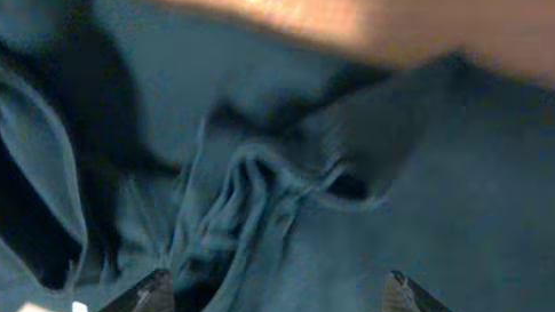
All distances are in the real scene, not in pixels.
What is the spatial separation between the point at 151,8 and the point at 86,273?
14.3 centimetres

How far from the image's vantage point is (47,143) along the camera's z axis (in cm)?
18.8

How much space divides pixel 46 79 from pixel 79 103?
2.2cm

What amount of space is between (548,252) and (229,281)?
15.9 cm

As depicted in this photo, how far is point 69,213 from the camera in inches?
7.53

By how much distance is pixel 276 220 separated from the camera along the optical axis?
0.190 meters

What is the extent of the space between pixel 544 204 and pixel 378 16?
12.0 centimetres

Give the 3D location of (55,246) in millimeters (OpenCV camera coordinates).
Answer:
(-118, 48, 196)

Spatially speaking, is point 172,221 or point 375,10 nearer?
point 375,10

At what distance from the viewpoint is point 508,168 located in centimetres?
17.6

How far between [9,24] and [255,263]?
0.186m

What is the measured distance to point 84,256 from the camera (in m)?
0.188

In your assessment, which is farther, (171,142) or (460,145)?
(171,142)

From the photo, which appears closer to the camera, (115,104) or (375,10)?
(375,10)

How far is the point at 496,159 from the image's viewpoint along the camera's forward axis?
17.7cm

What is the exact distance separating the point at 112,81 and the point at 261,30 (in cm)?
8.7

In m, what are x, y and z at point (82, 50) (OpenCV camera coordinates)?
(-0.107, -0.058, 0.204)

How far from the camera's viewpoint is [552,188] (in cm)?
17.4

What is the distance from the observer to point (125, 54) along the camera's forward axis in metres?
0.203

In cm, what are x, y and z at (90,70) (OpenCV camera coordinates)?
(-10.2, -4.7, 20.4)

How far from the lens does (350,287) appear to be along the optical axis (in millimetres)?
196
